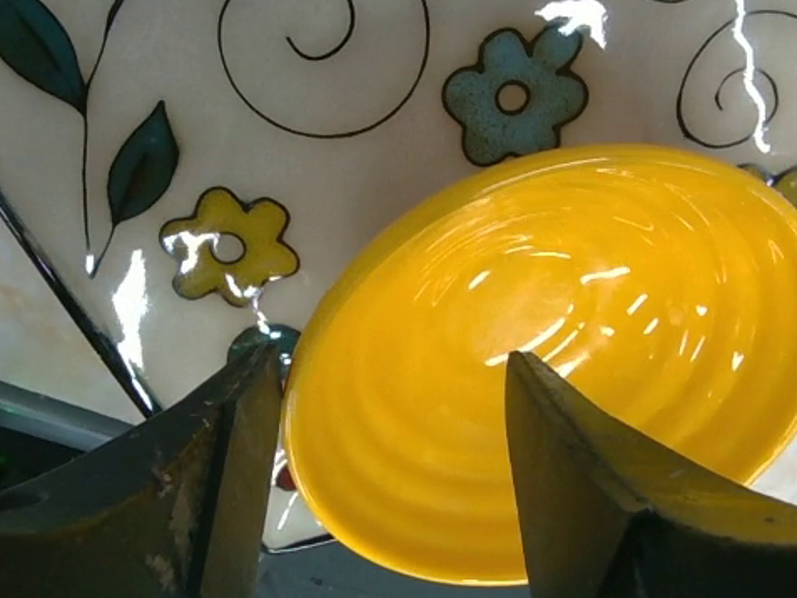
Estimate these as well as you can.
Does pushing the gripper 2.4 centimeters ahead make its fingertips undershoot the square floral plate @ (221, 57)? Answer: yes
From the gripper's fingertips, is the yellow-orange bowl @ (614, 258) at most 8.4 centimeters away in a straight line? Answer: yes
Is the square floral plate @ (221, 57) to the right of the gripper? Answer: no
